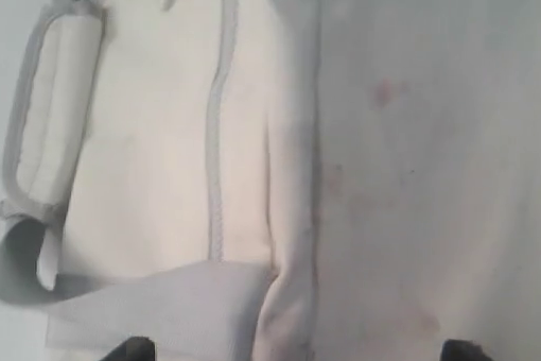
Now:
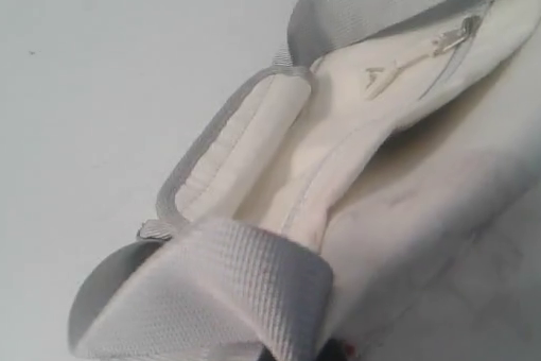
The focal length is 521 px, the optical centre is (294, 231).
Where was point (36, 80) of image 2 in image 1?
out of view
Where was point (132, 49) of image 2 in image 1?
out of view
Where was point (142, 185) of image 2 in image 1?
out of view
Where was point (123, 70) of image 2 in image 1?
out of view
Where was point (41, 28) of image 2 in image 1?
out of view
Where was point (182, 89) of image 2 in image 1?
out of view
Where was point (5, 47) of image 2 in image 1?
out of view
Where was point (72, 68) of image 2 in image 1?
out of view
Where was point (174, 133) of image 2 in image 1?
out of view
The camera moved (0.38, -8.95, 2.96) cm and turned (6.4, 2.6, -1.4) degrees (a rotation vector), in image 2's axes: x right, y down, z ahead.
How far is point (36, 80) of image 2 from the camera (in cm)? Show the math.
Match in image 1: out of view, so can't triangulate
Estimated depth ≈ 33.1 cm
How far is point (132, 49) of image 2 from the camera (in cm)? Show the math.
Match in image 1: out of view, so can't triangulate
Estimated depth ≈ 34.4 cm
